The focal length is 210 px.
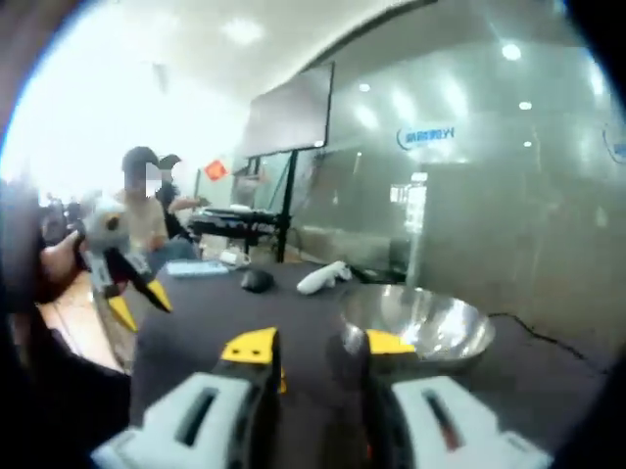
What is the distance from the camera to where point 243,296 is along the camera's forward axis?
39.9 centimetres

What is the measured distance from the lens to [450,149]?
51.9cm

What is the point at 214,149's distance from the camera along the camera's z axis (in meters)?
3.399

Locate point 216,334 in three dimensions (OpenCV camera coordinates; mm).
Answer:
(-141, 143, 249)

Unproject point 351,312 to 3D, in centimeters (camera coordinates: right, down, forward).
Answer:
(4.9, 10.1, 24.8)

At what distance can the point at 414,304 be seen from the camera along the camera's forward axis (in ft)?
0.916

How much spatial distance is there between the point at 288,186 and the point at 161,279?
689 millimetres

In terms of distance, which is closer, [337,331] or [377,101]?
[337,331]

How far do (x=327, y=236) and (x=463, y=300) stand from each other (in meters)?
0.720

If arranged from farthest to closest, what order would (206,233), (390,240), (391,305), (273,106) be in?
(206,233) → (273,106) → (390,240) → (391,305)

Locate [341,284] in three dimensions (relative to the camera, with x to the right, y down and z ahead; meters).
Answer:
(0.081, 0.144, 0.576)

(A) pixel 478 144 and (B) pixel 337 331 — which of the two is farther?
(A) pixel 478 144

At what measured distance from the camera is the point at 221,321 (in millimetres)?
287

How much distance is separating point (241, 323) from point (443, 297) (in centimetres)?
32.3

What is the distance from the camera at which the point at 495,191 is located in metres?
0.400

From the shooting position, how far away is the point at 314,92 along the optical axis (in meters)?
0.648

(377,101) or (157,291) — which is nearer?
(157,291)

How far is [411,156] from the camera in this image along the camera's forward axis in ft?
2.141

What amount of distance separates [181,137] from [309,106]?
3.504 m

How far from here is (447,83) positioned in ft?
1.582

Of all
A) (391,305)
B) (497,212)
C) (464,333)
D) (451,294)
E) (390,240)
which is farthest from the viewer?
(390,240)

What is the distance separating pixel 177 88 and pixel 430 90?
3.432 meters

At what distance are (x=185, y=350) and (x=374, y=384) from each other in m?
0.246
